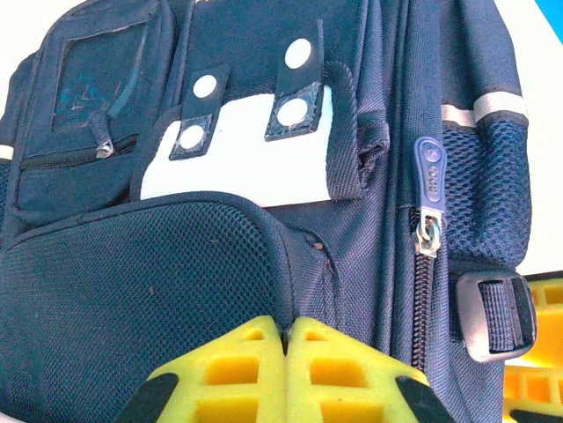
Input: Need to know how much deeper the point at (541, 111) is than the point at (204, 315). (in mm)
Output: 298 mm.
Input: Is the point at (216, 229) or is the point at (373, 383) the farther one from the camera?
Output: The point at (216, 229).
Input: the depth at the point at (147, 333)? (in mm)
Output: 128 mm.
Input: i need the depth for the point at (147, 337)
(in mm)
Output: 127 mm.
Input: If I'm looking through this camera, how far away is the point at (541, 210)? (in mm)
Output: 381 mm.
